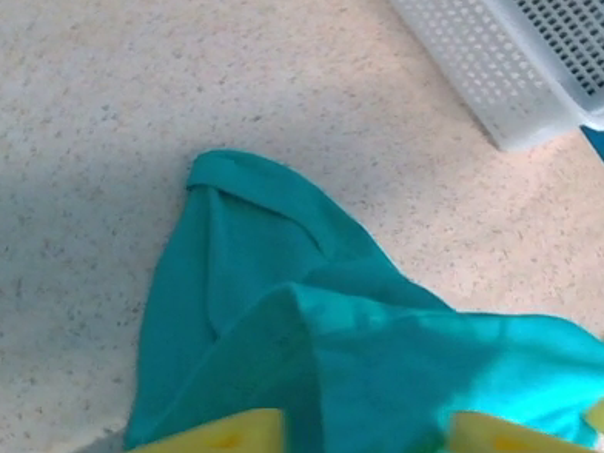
The spot at (59, 393) lies at roughly 31.5 centimetres from the camera.
Depth-wise, of the spot at (46, 442) and the spot at (316, 0), the nearer is the spot at (46, 442).
distance from the spot at (321, 6) to the spot at (46, 442) is roughly 42.4 centimetres
The range from the camera to the spot at (321, 6) is 55.5 centimetres.
Relative to the camera, the spot at (247, 144) sits at a depth of 44.2 centimetres.
